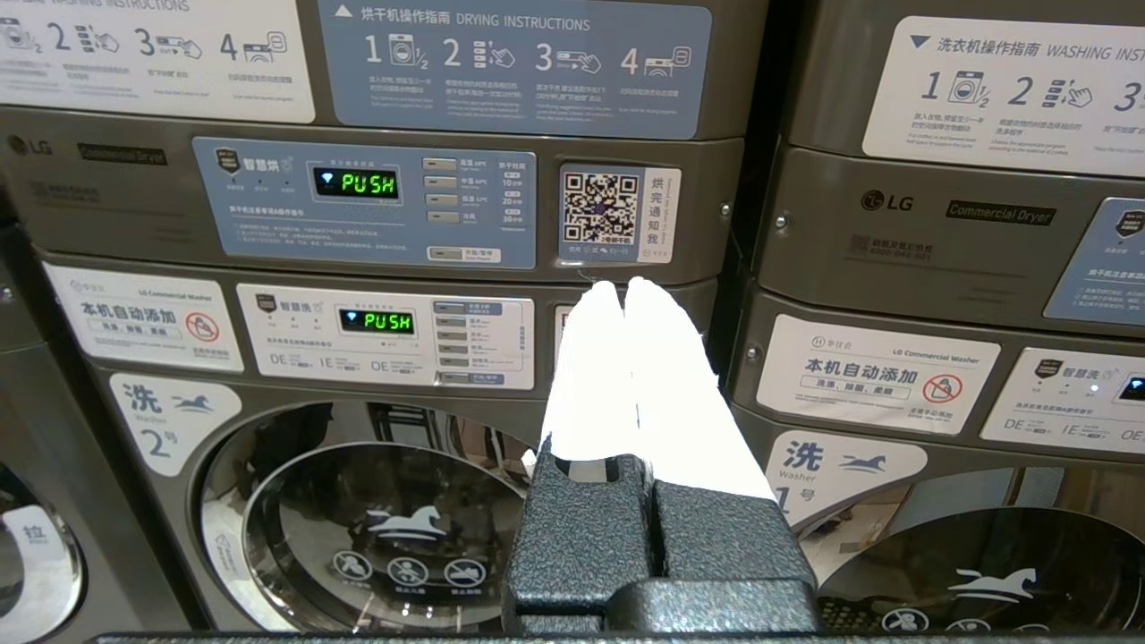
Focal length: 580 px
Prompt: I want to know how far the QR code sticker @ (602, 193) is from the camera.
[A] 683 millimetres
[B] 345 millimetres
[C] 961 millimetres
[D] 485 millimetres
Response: D

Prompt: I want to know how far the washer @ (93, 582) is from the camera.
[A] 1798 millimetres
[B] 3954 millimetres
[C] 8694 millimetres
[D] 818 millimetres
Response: D

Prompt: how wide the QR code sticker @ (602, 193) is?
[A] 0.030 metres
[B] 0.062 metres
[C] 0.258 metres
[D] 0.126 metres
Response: B

